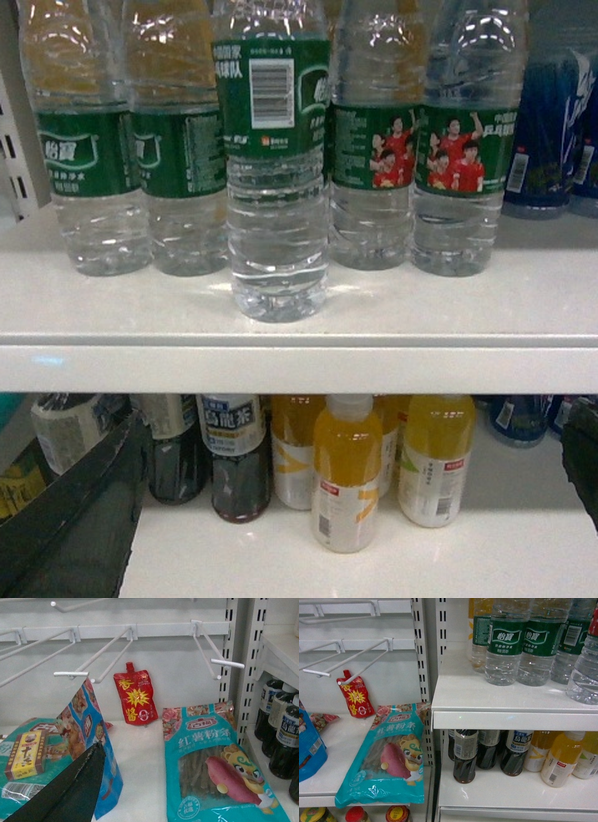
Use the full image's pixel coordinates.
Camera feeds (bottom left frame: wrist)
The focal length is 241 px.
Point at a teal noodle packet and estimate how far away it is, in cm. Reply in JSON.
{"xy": [220, 776], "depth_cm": 44.5}
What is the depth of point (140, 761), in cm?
54.9
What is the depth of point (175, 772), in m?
0.493
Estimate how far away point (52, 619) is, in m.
0.537
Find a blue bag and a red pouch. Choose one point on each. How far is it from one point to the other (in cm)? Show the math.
Blue bag: at (110, 772), depth: about 44.2 cm
Red pouch: at (135, 696), depth: about 64.3 cm
Offset across the image: about 14.2 cm
Depth offset = 64.3 - 44.2 = 20.1 cm
Total distance = sqrt(offset across the image^2 + depth offset^2) = sqrt(14.2^2 + 20.1^2) = 24.6 cm
